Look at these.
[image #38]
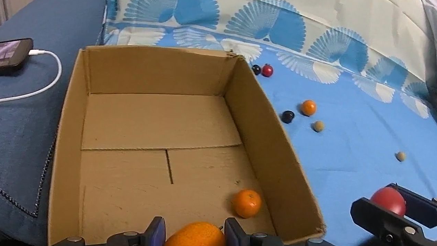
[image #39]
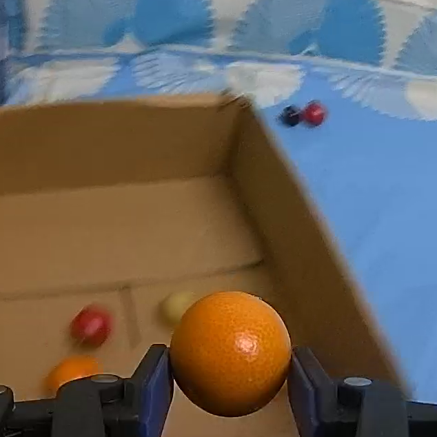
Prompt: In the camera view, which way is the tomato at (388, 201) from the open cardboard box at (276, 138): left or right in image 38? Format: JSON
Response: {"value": "right"}

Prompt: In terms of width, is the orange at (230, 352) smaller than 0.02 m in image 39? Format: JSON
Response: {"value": false}

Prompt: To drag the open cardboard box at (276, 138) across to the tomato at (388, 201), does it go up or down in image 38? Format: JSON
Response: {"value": "down"}

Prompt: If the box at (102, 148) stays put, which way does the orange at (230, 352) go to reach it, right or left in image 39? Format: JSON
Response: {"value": "left"}

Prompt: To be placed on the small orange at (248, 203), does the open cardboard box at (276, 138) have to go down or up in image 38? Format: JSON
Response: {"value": "down"}

